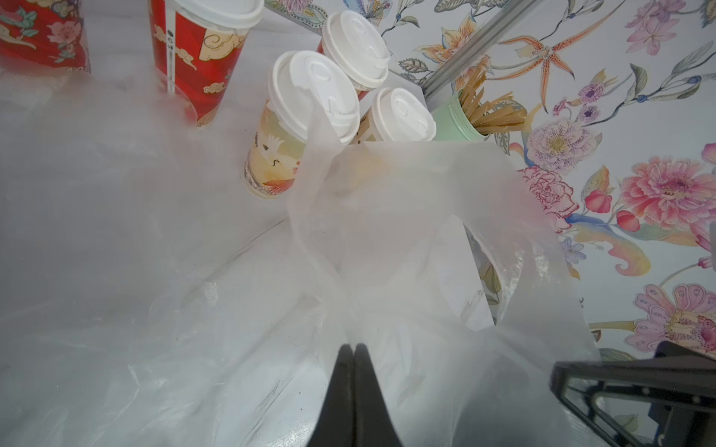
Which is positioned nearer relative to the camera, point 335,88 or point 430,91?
point 335,88

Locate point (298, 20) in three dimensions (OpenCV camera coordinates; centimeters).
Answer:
(-12.1, -39.6, 53.7)

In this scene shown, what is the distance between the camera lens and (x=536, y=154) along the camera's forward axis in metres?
0.58

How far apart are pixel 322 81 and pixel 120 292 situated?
261 millimetres

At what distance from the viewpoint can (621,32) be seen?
1.571 feet

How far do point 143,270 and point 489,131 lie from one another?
56.6cm

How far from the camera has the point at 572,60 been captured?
0.54 m

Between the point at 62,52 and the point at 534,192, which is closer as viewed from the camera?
the point at 62,52

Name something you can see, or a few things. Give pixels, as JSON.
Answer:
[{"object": "bag", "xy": [407, 202]}]

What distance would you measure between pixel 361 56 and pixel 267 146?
136 millimetres

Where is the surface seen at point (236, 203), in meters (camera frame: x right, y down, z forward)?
(-0.151, -0.017, 0.322)

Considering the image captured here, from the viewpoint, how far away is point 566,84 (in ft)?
1.78

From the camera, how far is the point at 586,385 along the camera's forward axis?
0.12 meters

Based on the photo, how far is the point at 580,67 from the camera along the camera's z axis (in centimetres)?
52.4

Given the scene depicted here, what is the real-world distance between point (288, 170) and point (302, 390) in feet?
0.80

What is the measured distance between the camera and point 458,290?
54.5 cm

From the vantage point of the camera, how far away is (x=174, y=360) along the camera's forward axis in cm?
24.2

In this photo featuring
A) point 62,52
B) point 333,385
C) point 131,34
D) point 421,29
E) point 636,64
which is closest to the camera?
point 333,385
